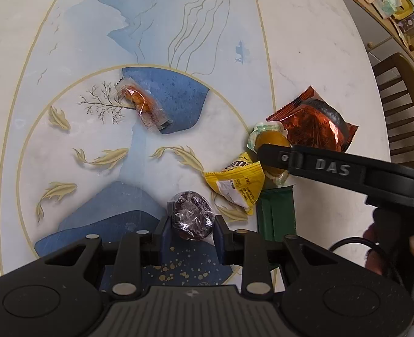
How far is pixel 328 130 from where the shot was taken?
22.2 cm

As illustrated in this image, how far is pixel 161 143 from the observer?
21.0cm

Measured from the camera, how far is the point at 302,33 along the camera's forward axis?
0.31 meters

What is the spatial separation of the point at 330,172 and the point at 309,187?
16.2 cm

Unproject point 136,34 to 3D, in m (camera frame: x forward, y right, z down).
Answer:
(0.216, -0.077, -0.150)

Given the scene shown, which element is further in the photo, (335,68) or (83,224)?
(335,68)

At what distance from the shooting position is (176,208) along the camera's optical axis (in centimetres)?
14.3

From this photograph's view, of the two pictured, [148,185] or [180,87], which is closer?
[148,185]

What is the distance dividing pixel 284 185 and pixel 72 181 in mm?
220

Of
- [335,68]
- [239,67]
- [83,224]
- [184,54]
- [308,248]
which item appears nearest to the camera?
[308,248]

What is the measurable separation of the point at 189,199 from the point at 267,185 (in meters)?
0.11

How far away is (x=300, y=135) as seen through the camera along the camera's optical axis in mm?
243

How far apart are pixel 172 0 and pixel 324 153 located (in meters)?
0.27

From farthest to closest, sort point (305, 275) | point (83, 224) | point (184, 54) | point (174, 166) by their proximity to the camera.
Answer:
1. point (184, 54)
2. point (174, 166)
3. point (83, 224)
4. point (305, 275)

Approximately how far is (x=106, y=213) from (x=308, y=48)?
365mm

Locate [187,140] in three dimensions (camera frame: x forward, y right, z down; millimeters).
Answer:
(219, -19, -27)

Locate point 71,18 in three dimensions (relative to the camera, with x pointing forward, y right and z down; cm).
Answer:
(19.2, -15.7, -17.9)

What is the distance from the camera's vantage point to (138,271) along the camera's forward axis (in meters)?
0.07

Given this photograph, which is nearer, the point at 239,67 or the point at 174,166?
the point at 174,166

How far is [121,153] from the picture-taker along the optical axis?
197mm

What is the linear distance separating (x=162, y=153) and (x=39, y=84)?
0.15m

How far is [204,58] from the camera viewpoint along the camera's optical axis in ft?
0.79

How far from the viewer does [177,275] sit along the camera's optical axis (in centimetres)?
19.8
